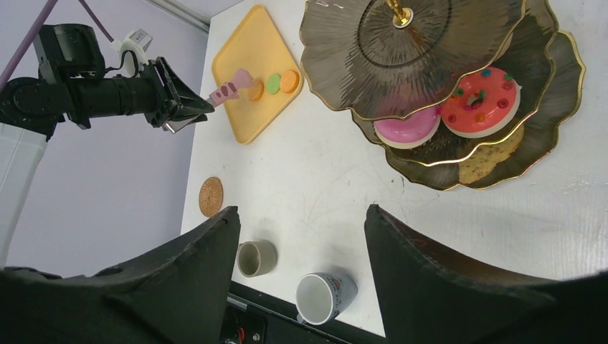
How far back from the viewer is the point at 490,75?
27.5cm

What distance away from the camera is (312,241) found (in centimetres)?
56.0

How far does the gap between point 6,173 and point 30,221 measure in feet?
1.172

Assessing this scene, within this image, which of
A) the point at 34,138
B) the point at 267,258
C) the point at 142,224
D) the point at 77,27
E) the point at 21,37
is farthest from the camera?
the point at 142,224

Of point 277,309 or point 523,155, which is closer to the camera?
point 523,155

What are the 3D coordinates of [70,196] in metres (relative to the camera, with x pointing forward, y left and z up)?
(0.687, 0.524, -0.049)

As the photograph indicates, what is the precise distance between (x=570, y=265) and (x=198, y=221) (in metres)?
0.725

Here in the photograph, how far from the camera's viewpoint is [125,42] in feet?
1.608

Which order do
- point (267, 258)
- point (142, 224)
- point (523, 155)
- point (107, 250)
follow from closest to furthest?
point (523, 155)
point (267, 258)
point (107, 250)
point (142, 224)

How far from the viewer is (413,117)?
31.5 cm

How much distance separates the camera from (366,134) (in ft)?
1.184

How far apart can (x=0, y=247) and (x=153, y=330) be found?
1.504ft

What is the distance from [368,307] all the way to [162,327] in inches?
18.09

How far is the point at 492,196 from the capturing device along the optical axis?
0.393 meters

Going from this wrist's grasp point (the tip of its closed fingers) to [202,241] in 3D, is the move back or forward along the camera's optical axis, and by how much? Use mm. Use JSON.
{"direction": "back", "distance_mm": 52}

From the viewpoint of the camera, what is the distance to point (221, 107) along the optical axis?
804mm

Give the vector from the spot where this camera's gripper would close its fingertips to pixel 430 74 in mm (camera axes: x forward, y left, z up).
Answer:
(62, -88, 86)

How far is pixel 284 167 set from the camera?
2.070 ft

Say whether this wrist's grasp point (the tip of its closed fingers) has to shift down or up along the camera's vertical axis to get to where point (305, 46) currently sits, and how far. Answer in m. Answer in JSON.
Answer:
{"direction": "up", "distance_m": 0.133}

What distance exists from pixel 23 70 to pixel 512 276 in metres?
0.870

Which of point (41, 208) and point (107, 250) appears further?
point (107, 250)

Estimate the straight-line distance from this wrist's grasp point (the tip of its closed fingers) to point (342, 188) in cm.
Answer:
39.3

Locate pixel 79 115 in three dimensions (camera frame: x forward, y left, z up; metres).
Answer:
(0.421, 0.309, 0.081)

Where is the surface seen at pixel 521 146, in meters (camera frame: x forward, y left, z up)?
(0.351, -0.248, 0.032)

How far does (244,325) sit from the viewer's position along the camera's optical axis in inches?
24.68

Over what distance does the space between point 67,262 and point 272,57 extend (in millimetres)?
651

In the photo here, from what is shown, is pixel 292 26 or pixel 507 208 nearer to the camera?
pixel 507 208
